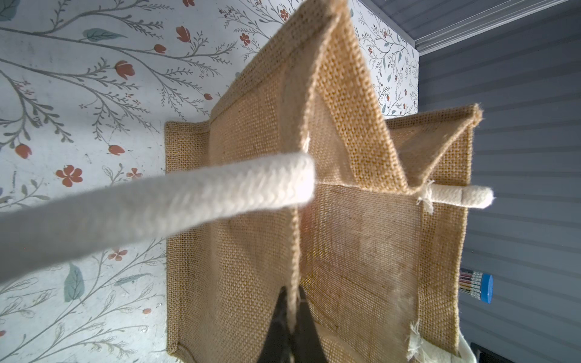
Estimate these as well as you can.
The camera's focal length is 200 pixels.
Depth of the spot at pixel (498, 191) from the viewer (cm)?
The camera sees the spot at pixel (498, 191) at a depth of 56.3 centimeters.
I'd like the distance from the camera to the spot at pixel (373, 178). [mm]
The range from the camera to the spot at pixel (373, 178) is 99 millimeters.
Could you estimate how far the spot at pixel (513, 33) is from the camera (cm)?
The distance from the camera to the spot at pixel (513, 33) is 52.1 centimeters.
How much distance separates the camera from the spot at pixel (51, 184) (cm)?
In this image, the depth of the spot at pixel (51, 184) is roughly 17.4 centimeters.
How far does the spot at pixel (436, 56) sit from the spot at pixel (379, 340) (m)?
The Euclidean distance from the spot at pixel (379, 340) to the spot at pixel (436, 56) measures 0.786 meters.
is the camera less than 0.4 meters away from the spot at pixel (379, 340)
Yes
